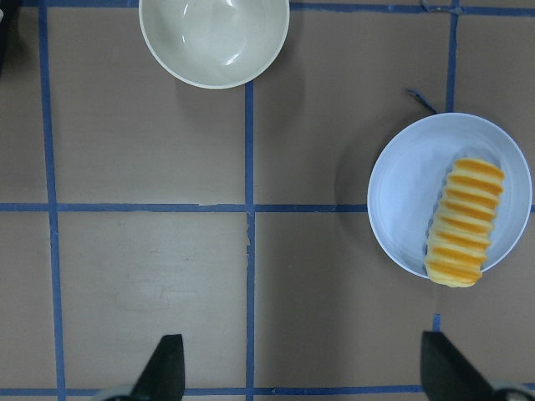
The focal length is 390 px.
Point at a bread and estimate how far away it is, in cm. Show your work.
Position in the image: (463, 220)
Edges: (447, 285), (480, 160)
Size in pixels = sqrt((480 - 447)^2 + (285 - 160)^2) = 129 px
Real size ≈ 14.8 cm
Depth = focal length * real size / size in pixels = 390 * 14.8 / 129 = 44.7 cm
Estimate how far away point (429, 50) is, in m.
0.46
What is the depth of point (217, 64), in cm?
44.7
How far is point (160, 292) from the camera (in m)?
0.48
